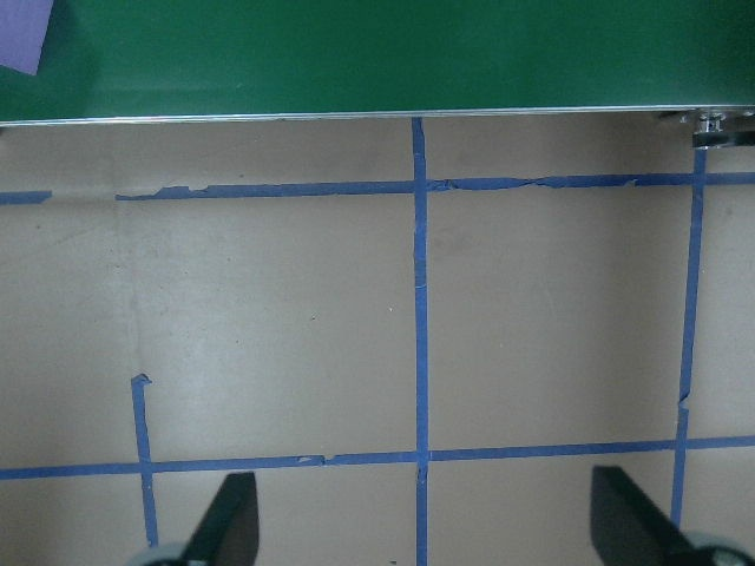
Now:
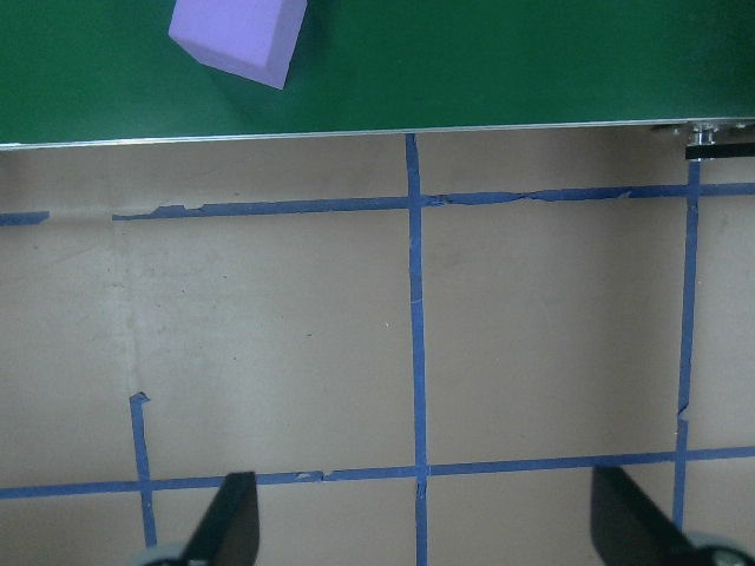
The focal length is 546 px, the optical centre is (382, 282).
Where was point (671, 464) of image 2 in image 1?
[672, 452]
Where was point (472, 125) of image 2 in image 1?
[480, 108]
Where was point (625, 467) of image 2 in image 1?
[626, 461]
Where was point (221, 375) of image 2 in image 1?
[223, 358]
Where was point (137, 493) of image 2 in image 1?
[137, 475]
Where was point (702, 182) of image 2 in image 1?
[708, 170]
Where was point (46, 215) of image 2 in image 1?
[48, 194]
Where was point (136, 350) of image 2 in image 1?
[138, 332]
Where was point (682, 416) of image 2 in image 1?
[683, 405]
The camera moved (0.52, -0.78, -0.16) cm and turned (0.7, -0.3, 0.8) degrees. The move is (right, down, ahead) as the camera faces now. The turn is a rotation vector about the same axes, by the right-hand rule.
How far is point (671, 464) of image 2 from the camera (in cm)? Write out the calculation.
Same point in image 1: (672, 452)
Lens distortion: small
Corrected for the turn = (672, 452) rotated by (-0.7, 0.3, -0.8) degrees = (679, 456)
Parallax in x = 679 - 671 = 8 px, too small to triangulate
Estimated depth ≈ 50.6 cm
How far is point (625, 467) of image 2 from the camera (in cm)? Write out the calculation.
Same point in image 1: (626, 461)
Lens distortion: small
Corrected for the turn = (626, 461) rotated by (-0.7, 0.3, -0.8) degrees = (633, 465)
Parallax in x = 633 - 625 = 8 px, too small to triangulate
Estimated depth ≈ 50.5 cm
